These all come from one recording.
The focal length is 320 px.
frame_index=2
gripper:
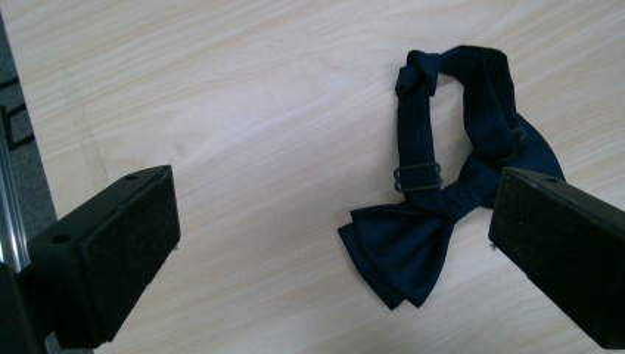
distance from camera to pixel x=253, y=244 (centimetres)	18
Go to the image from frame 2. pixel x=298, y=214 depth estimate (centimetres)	18
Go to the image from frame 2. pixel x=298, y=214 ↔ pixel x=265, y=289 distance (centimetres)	4
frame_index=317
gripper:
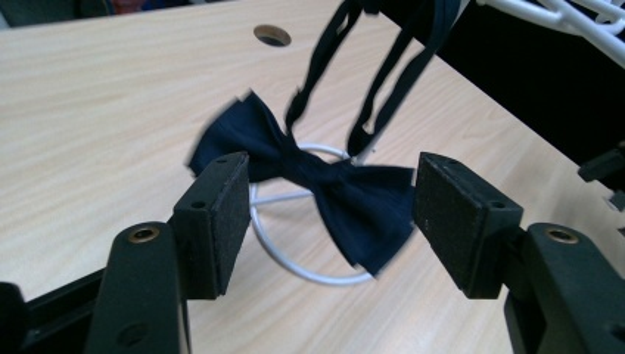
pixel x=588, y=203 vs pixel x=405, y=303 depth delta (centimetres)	16
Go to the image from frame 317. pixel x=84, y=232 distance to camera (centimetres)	21
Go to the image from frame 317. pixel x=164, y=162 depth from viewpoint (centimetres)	26
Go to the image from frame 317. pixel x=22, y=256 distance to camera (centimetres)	19
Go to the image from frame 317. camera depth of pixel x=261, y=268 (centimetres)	23
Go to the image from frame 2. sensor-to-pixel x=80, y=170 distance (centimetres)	19
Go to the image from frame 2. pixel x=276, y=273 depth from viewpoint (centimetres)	17
